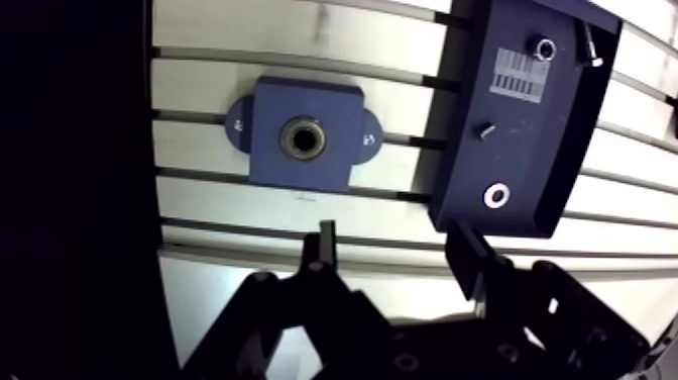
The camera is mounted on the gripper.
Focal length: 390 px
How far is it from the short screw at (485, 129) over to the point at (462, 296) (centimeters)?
18.5 centimeters
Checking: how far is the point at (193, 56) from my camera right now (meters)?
0.268 meters
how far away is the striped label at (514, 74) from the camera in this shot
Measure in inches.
10.5 inches
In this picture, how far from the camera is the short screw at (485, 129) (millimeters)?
283 millimeters
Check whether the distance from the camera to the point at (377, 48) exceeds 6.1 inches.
yes
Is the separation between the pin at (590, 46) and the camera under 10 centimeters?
no
